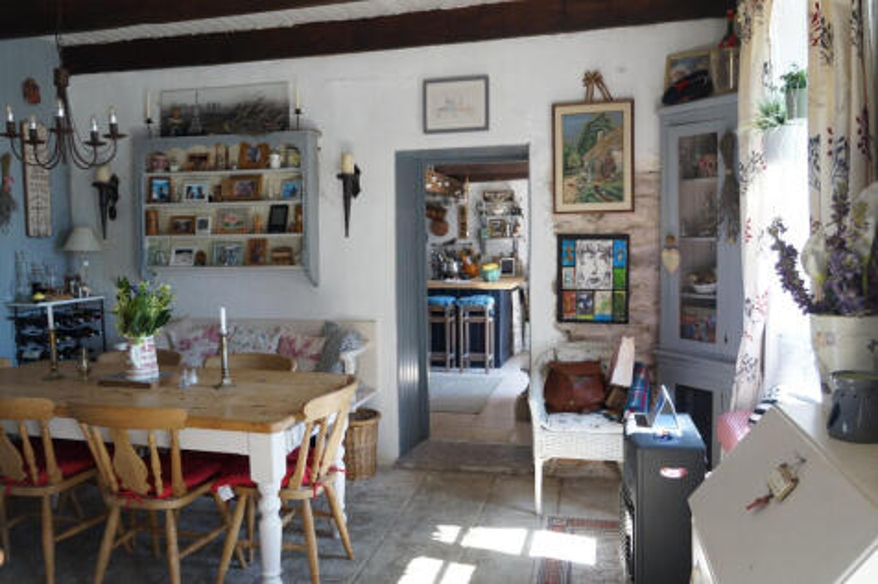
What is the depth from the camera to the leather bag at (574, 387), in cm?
357.6
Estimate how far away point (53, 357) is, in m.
3.17
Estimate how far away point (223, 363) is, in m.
2.95
